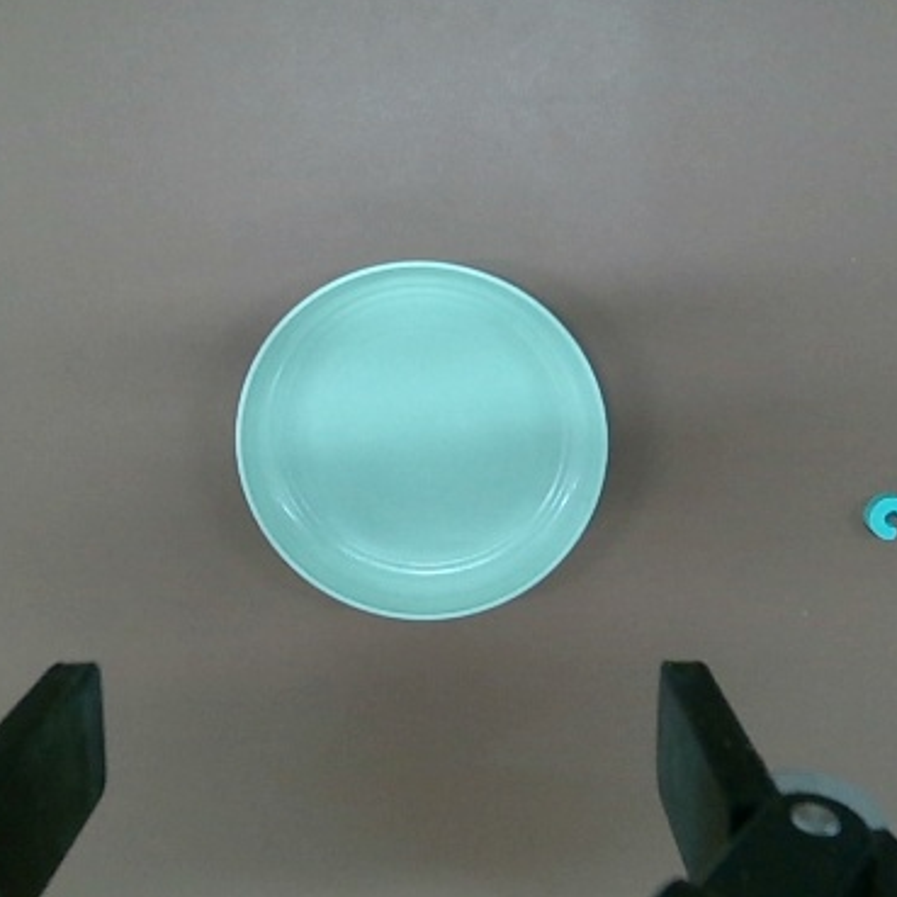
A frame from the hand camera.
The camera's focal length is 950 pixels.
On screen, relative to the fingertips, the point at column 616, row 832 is lower.
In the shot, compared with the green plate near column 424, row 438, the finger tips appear lower.
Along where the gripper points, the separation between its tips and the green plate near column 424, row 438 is 35.5 centimetres.
